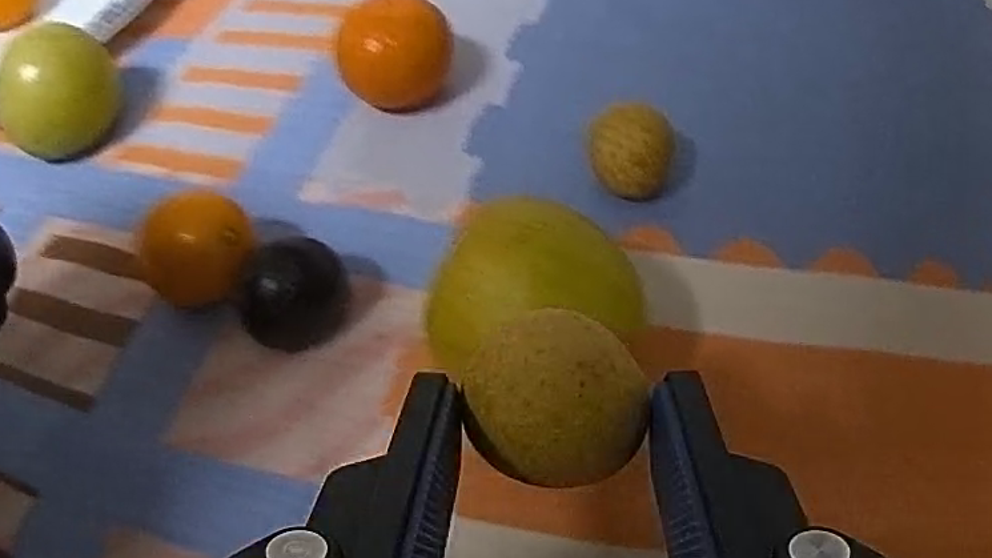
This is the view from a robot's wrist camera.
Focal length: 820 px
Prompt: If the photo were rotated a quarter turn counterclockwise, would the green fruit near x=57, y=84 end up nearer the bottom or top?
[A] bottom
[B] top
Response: A

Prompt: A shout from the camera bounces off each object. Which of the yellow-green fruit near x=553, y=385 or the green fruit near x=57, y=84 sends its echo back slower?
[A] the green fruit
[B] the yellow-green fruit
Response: A

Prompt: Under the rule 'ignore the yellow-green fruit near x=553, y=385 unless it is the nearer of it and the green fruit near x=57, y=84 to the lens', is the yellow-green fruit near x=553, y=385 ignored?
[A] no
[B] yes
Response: A

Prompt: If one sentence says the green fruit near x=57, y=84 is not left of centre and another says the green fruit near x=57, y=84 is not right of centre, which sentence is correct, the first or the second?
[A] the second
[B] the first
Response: A

